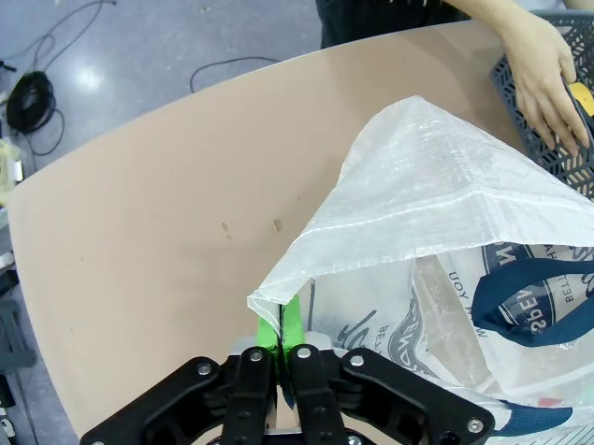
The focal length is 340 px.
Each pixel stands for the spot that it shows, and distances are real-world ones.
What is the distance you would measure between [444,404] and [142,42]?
1.88 metres

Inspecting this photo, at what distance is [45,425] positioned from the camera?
4.221ft

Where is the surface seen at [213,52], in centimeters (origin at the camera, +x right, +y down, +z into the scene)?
(-39.2, -80.1, 142.6)

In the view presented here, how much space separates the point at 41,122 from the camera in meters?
1.40

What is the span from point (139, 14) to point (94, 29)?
1.008 feet

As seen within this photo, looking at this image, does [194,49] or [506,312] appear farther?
[194,49]

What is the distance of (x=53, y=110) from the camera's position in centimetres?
142.0

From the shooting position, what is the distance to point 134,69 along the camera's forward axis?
1.43 meters

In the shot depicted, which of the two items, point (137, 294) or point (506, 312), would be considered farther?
point (137, 294)

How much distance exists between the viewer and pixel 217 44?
143.2 cm

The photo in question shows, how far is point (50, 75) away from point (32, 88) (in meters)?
0.14

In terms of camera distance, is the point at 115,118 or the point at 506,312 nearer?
the point at 506,312

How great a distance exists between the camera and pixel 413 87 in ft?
1.28

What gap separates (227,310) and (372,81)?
32.3cm

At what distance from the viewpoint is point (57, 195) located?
1.223ft

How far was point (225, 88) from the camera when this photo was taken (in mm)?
390

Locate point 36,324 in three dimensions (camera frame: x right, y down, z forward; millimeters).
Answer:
(-357, 134, 350)

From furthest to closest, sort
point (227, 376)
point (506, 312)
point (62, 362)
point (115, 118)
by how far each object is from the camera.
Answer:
point (115, 118) > point (62, 362) > point (506, 312) > point (227, 376)

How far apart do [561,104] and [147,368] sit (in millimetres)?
527

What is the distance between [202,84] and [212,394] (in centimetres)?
152.5

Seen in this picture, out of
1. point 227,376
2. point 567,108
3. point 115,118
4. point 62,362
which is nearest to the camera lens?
point 227,376

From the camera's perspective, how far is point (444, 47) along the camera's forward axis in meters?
0.40

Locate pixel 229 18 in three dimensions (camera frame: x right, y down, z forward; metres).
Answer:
(-0.337, -1.021, 1.455)
